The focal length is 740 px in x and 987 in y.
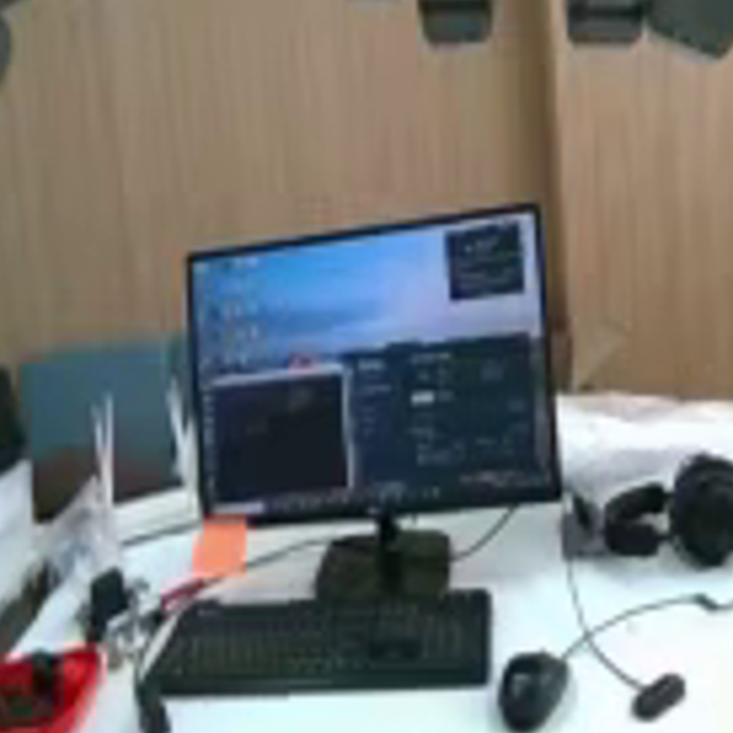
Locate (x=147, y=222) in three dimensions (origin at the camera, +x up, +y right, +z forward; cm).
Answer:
(43.1, -86.2, 287.6)

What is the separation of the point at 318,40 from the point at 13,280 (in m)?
1.413

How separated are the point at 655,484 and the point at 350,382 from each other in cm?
48.6

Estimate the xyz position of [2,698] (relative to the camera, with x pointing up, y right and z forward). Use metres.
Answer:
(-0.316, -0.463, 0.971)

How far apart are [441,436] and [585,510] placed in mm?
256

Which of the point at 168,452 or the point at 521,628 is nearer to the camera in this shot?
the point at 521,628

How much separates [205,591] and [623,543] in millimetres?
629

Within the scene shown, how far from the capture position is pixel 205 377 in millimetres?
1143

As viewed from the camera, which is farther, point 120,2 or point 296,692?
point 120,2

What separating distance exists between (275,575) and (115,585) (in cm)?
24.0

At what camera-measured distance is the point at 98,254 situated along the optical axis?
289.9cm

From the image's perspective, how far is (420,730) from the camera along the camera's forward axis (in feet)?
2.725

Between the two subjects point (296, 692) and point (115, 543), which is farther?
point (115, 543)

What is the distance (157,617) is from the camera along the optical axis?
1120 millimetres

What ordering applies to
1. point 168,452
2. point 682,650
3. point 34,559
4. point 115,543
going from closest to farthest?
point 682,650 → point 115,543 → point 34,559 → point 168,452

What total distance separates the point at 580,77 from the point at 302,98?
3.422ft

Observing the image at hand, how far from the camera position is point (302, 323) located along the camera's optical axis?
111.1 centimetres

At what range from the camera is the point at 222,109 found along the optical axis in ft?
9.219

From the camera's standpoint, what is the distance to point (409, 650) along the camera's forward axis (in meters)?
0.937

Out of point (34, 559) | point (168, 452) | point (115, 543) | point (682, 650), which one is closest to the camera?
point (682, 650)

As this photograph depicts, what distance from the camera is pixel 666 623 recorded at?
0.925 meters

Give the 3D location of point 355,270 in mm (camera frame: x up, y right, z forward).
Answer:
(109, -16, 1092)

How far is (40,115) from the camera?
2.840 metres
